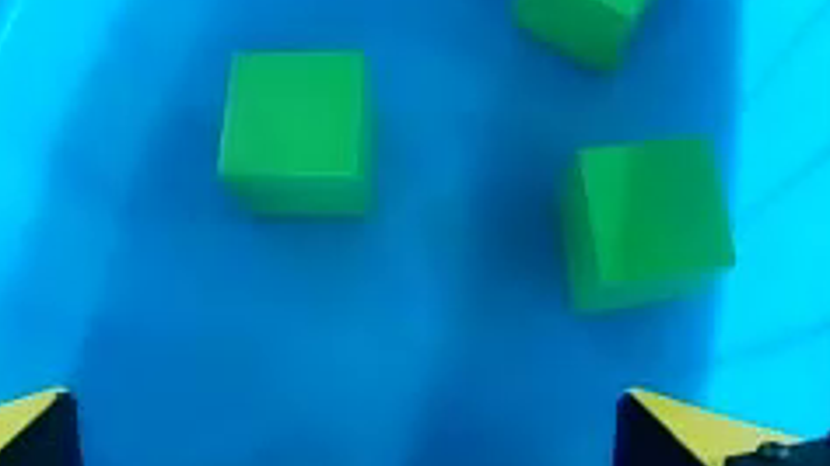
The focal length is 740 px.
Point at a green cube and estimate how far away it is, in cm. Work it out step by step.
Location: (299, 117)
Opposite edges: (222, 134), (369, 134)
Size in pixels = 369 - 222 = 147 px
Actual size ~ 3.1 cm
Distance = focal length * actual size / size in pixels = 740 * 3.1 / 147 = 15.6 cm
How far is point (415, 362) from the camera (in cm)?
16.3
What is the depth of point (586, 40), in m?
0.18
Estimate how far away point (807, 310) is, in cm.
12.1
